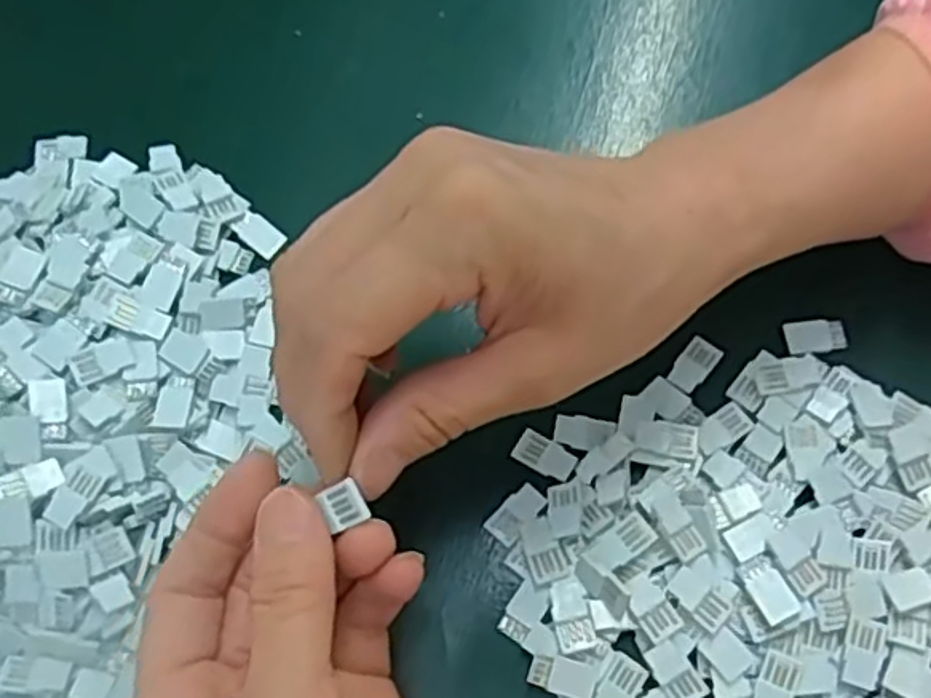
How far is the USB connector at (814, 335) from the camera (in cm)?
31.5
